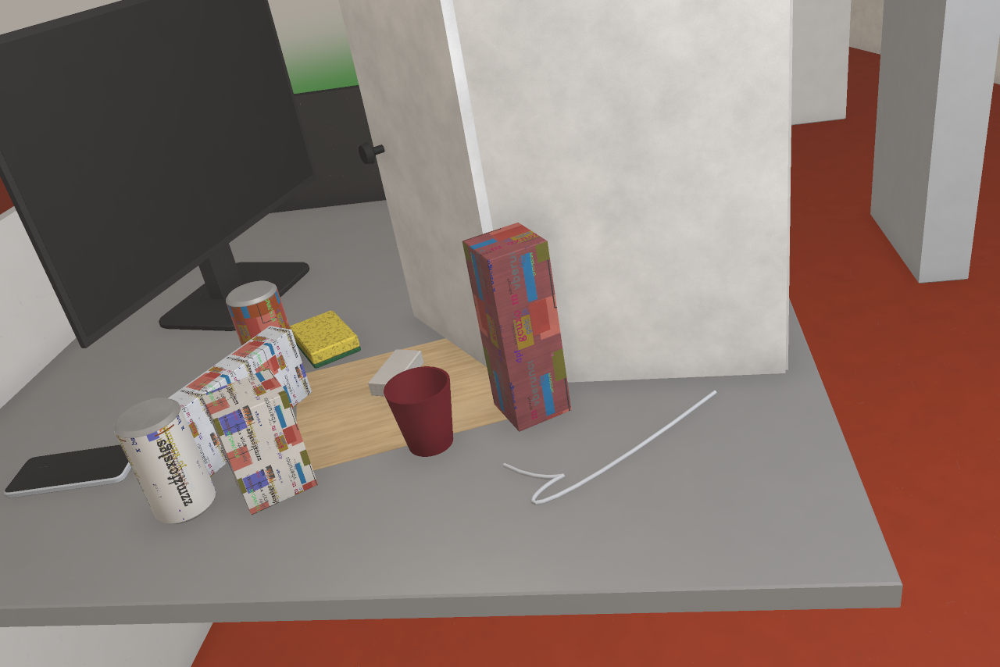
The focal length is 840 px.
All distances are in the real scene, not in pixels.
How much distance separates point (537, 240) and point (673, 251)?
153mm

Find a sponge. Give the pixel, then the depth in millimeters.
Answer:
(325,339), 1138 millimeters

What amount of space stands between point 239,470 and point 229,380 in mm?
140

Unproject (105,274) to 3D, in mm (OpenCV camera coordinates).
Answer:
(-524, -78, 1108)

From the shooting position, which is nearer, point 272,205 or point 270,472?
point 270,472

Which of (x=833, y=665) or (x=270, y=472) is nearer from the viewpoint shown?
(x=270, y=472)

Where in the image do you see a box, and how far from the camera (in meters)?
[260,440], 0.846 meters

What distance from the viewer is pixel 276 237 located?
5.185ft

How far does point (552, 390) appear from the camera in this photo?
0.921m

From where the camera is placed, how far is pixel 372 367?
1.100 meters

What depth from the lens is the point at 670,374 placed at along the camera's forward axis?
967mm

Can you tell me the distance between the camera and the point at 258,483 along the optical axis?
862mm

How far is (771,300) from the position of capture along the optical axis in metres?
0.899

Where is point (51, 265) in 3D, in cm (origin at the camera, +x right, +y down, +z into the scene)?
(-55.3, -8.4, 103.1)

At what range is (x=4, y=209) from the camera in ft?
14.908

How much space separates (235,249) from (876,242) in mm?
1978

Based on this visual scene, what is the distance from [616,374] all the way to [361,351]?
1.198ft

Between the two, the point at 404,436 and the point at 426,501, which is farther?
the point at 404,436

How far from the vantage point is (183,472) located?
0.856 m
